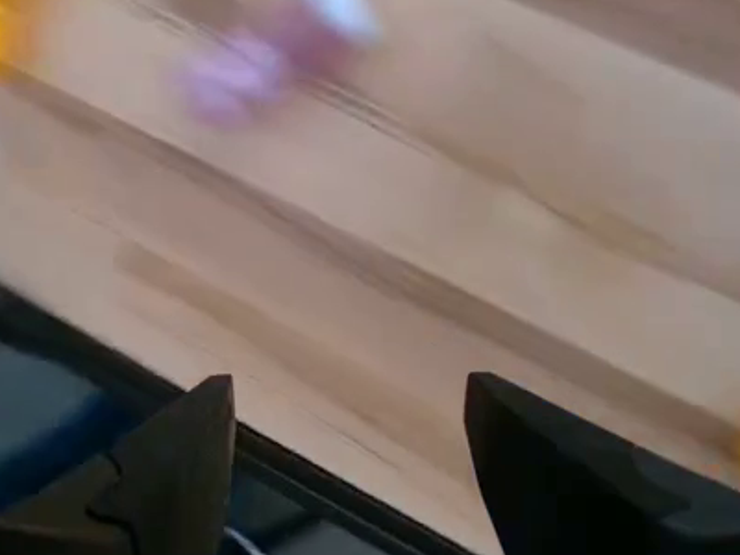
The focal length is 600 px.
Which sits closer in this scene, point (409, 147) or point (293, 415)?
point (409, 147)

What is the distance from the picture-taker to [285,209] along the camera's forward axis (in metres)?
0.22

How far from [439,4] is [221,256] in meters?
0.12

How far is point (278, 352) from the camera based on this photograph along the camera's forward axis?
23.2cm

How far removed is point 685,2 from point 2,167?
0.816 feet

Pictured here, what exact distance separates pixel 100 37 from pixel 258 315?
0.388ft

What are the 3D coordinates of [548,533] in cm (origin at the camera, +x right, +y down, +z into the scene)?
(2.3, 3.4, 8.0)

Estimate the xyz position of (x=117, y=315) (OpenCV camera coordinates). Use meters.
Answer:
(-0.107, 0.016, 0.242)

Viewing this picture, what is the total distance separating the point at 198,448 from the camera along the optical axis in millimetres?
76

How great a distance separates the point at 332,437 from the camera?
0.779 feet

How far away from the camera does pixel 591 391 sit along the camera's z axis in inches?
8.42

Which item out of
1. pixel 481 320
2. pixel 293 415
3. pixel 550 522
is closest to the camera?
pixel 550 522

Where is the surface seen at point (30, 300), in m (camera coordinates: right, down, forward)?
(-0.150, 0.010, 0.249)

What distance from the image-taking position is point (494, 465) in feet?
0.31

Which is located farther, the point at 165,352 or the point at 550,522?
the point at 165,352

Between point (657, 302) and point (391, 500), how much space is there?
4.83 inches

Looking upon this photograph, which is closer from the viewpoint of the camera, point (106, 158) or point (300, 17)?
point (300, 17)

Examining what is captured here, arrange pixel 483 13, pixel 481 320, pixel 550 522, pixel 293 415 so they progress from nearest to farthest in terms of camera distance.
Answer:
1. pixel 550 522
2. pixel 483 13
3. pixel 481 320
4. pixel 293 415

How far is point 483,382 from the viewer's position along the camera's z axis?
10.2cm

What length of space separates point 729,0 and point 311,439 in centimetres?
19.7

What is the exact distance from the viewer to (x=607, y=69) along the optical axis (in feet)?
0.62

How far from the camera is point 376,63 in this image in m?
0.20

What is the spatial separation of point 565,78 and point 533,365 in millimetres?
94
